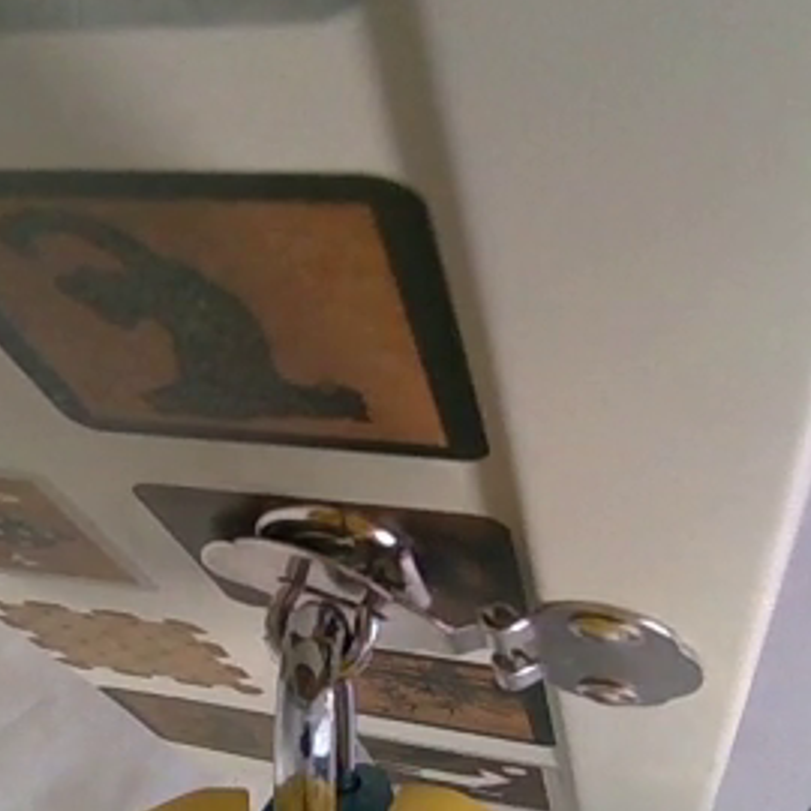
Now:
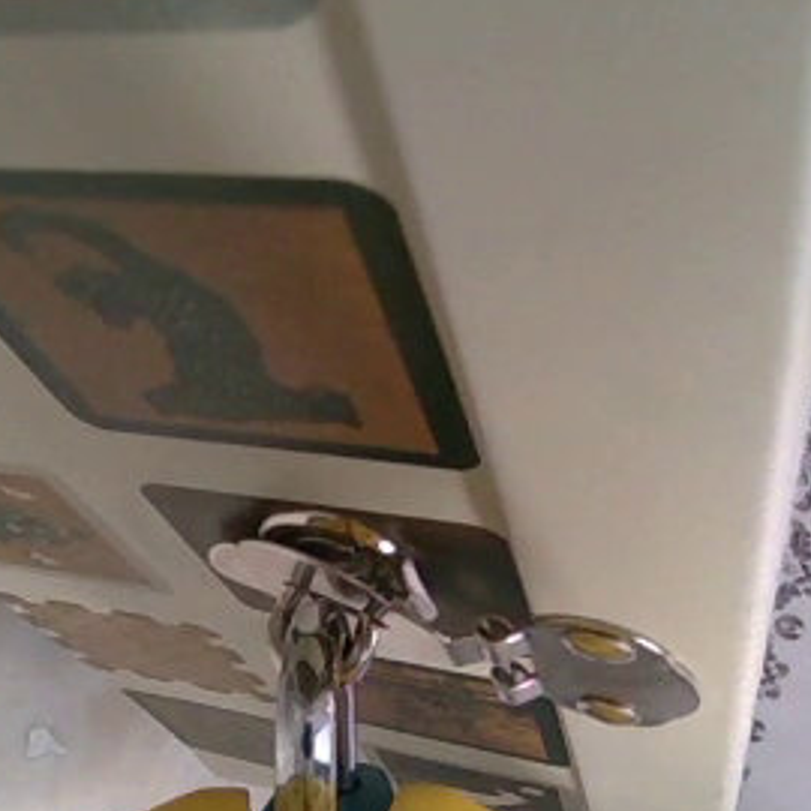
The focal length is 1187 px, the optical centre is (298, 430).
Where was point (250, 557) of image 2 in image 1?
moved
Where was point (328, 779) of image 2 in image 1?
moved
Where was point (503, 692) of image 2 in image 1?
moved
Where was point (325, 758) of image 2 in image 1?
moved
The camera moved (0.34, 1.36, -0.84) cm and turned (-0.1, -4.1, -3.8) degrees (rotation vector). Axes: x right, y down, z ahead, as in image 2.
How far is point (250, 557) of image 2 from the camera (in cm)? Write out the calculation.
Match in image 1: it moved, so can't triangulate
Depth by eye ~ 9.2 cm
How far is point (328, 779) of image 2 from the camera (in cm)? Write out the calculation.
Match in image 1: it moved, so can't triangulate
Depth by eye ~ 8.2 cm
